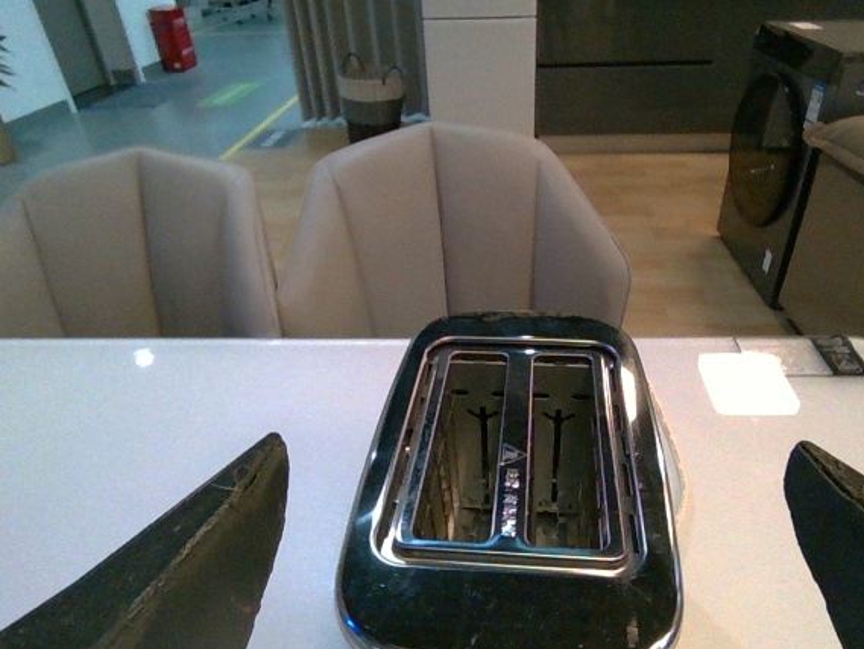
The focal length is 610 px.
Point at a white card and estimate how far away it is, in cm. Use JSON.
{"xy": [747, 385], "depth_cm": 65.8}
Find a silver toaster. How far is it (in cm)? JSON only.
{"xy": [509, 626], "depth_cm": 23.6}
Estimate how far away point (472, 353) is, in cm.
39.0
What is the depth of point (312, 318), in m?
0.797
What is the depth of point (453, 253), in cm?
91.2
